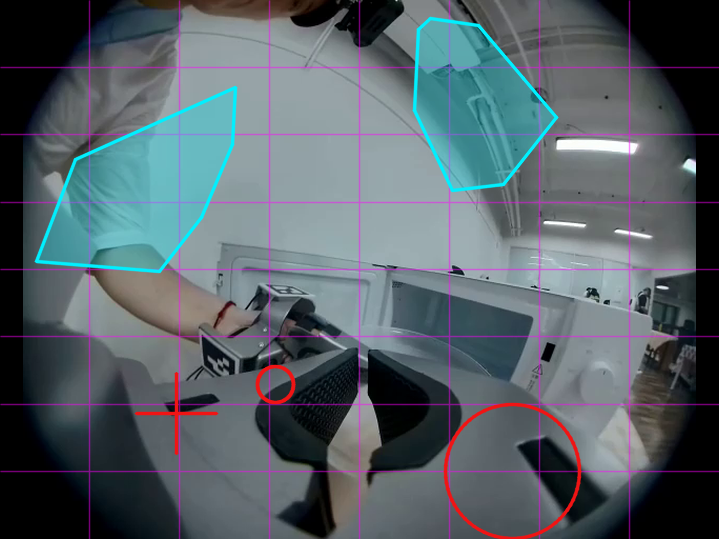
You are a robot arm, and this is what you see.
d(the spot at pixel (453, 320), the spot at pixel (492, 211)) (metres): 3.594
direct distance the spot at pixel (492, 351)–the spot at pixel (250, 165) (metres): 1.046
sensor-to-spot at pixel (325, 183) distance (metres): 0.693
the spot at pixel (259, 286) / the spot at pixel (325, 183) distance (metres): 0.660
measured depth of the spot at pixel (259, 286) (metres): 0.209
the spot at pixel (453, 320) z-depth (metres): 0.471
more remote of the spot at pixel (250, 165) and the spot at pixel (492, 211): spot at pixel (492, 211)
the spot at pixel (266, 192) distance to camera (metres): 0.551
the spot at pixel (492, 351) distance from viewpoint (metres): 0.342
